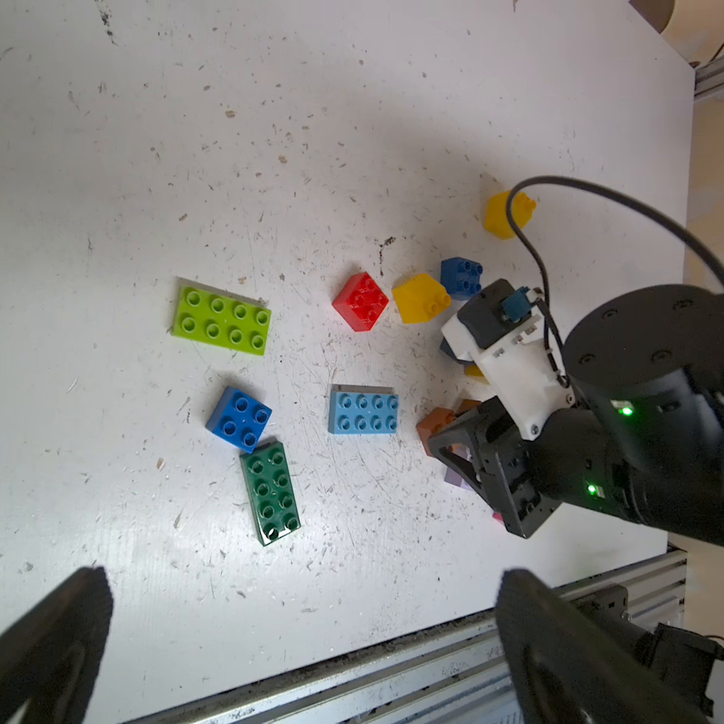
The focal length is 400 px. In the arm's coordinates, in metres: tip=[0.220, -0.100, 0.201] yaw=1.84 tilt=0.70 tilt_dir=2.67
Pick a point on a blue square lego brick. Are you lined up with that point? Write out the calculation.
Blue square lego brick: pixel (239, 418)
Spot straight below the gripper: (158, 451)
Gap right in the picture ≈ 0.049 m
Gap up in the picture ≈ 0.019 m
Picture right, in the arm's axes = (cos(yaw), sin(yaw)) = (cos(1.84), sin(1.84)) = (-0.266, 0.964)
Picture up, in the arm's axes = (-sin(yaw), cos(yaw)) = (-0.964, -0.266)
Move = gap right × picture right + gap up × picture up = 0.049 × (-0.266, 0.964) + 0.019 × (-0.964, -0.266) = (-0.031, 0.042) m
Goal = tip + move = (0.220, -0.100) + (-0.031, 0.042) = (0.189, -0.058) m
Length of the move = √((-0.031)² + 0.042²) = 0.052 m
Lined up (within 0.02 m)? 0.052 ≥ 0.02, so no
